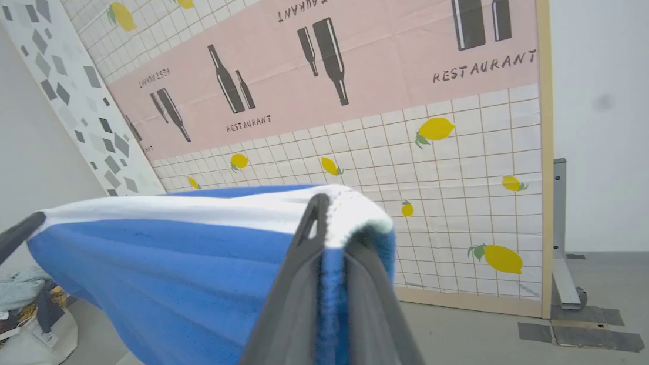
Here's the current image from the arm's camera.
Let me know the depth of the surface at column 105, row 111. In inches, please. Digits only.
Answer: 42.3
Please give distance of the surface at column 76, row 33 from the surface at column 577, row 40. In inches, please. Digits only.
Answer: 55.9
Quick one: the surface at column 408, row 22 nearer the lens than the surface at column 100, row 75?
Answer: Yes.
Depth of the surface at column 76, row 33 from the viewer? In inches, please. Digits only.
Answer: 36.8
